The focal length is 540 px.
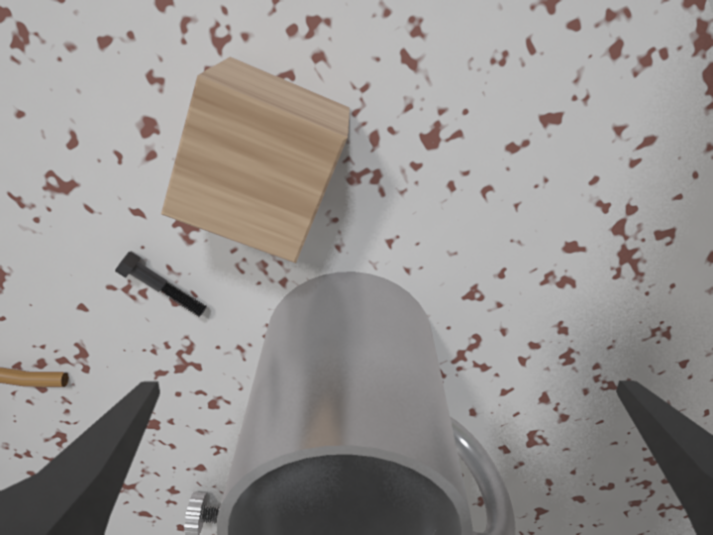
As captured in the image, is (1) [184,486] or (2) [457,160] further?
(1) [184,486]

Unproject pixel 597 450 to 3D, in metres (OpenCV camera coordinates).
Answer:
(0.114, 0.087, 0.254)

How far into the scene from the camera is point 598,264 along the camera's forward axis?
20.7cm

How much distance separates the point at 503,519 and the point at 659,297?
0.107m

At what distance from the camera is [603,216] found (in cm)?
19.8

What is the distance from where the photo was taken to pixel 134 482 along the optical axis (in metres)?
0.265

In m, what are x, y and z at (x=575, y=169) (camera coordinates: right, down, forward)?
(0.078, -0.035, 0.190)

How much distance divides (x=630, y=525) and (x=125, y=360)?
10.40 inches

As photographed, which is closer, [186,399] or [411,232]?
[411,232]

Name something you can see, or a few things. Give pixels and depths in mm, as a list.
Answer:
- cube [254, 158]: 146 mm
- bolt [157, 282]: 204 mm
- mug [355, 399]: 145 mm

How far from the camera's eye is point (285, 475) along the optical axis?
0.635 feet

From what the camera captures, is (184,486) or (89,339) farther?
(184,486)

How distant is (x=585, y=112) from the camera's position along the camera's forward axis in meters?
0.180

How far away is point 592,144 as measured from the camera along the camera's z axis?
185 millimetres

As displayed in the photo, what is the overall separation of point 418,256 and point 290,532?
4.19 inches

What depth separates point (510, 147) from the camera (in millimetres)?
186

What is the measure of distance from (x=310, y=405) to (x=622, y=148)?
0.451 feet

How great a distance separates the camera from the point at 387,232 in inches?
7.93
